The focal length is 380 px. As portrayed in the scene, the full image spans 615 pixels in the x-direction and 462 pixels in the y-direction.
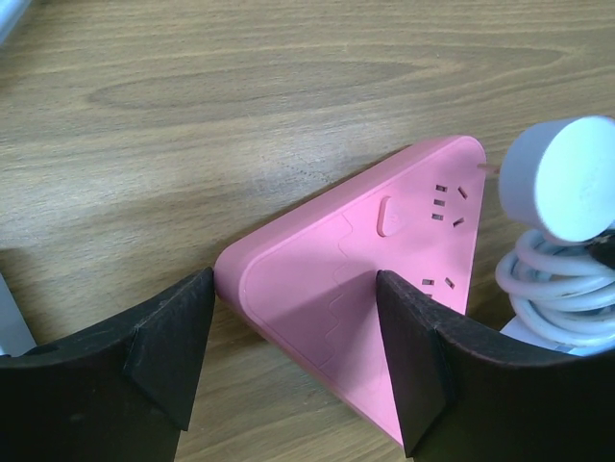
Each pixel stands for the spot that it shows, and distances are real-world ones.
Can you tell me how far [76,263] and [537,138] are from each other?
172 millimetres

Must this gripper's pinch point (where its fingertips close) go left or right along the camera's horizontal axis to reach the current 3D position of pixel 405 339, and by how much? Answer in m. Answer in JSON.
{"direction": "right", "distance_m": 0.033}

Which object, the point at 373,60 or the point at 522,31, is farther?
the point at 522,31

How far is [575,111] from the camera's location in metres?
0.233

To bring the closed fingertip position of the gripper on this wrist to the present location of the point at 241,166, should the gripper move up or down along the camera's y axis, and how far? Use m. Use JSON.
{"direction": "up", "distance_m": 0.048}

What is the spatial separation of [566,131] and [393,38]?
0.118m

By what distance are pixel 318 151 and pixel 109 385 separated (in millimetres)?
138

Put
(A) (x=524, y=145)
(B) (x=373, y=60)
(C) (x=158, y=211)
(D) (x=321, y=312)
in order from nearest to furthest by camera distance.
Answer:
1. (A) (x=524, y=145)
2. (D) (x=321, y=312)
3. (C) (x=158, y=211)
4. (B) (x=373, y=60)

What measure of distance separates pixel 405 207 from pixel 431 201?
0.60 inches

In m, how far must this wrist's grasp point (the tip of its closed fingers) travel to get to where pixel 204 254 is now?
0.046

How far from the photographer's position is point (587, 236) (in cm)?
11.2

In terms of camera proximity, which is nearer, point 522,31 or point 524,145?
point 524,145

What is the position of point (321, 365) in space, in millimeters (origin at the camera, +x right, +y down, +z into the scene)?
(4, 48, 140)

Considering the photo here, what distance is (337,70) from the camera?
0.600 feet

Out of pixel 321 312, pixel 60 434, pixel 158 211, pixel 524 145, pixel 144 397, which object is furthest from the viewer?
pixel 158 211

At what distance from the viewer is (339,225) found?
0.461 ft

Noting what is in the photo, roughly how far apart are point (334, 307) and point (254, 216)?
0.197 ft

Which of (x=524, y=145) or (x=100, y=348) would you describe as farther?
(x=524, y=145)

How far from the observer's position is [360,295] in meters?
0.147

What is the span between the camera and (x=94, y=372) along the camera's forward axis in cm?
6.7

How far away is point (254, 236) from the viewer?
14.8cm

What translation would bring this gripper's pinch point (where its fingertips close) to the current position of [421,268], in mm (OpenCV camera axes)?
(54, -3, 13)

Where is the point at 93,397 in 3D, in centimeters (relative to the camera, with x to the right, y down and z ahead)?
(-3.9, 2.9, 6.6)

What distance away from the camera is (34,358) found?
0.063 m

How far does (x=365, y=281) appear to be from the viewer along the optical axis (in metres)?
0.148

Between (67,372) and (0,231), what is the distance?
12.0 centimetres

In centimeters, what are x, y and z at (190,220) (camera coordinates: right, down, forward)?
(-5.3, -0.7, 16.6)
